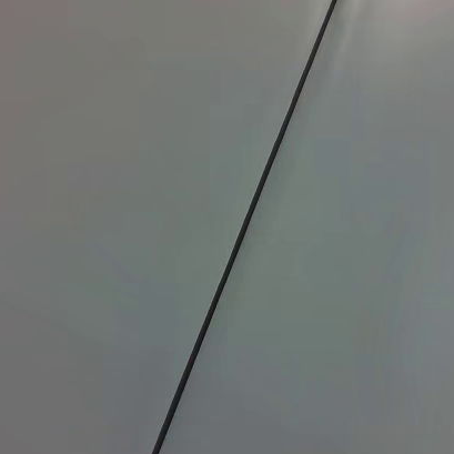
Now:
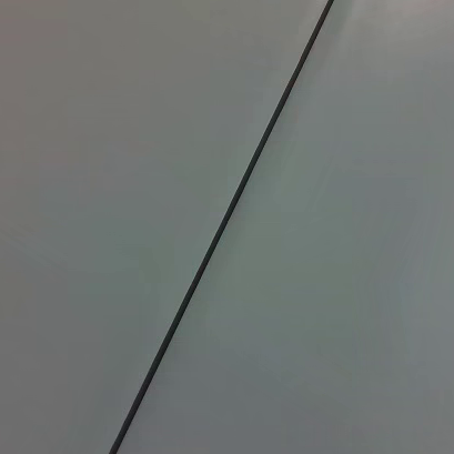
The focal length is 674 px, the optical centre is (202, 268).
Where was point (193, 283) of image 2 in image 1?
[203, 330]
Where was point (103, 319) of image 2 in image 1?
[118, 372]
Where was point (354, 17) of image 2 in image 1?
[340, 58]
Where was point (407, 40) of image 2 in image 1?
[394, 77]
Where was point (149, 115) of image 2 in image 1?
[149, 171]
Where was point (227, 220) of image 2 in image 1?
[231, 265]
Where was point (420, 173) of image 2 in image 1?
[416, 206]
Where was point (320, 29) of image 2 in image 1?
[308, 73]
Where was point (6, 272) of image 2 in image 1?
[20, 335]
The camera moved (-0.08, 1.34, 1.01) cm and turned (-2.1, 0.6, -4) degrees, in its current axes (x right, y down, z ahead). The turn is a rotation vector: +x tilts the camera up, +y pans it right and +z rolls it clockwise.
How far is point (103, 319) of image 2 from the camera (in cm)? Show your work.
Same point in image 1: (118, 372)
Lens distortion: small
Corrected for the turn = (118, 372) rotated by (2.1, -0.6, 4) degrees = (105, 341)
Disparity in y = 341 - 319 = 22 px
Pixels from centre = 341 - 268 = 73 px
Depth = (focal length · move down - pixels from centre · move ahead) / disparity = (674 · 1.34 - 73 · 1.01) / 22 = (903.16 - 73.73) / 22 = 829.43 / 22 = 37.7 cm
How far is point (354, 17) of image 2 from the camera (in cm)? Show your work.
Same point in image 1: (340, 58)
Lens distortion: small
Corrected for the turn = (340, 58) rotated by (2.1, -0.6, 4) degrees = (350, 41)
Disparity in y = 41 - 17 = 24 px
Pixels from centre = 41 - 268 = -227 px
Depth = (focal length · move down - pixels from centre · move ahead) / disparity = (674 · 1.34 - (-227) · 1.01) / 24 = (903.16 - (-229.27)) / 24 = 1132.43 / 24 = 47.2 cm
